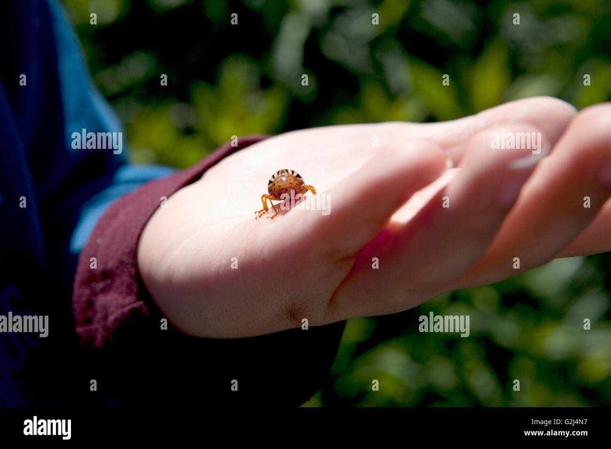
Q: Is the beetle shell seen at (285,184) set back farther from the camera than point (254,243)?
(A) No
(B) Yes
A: (B)
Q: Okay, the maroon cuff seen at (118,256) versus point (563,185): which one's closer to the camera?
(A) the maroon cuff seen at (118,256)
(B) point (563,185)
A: (B)
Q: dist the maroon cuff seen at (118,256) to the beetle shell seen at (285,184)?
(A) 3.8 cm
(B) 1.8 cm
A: (A)
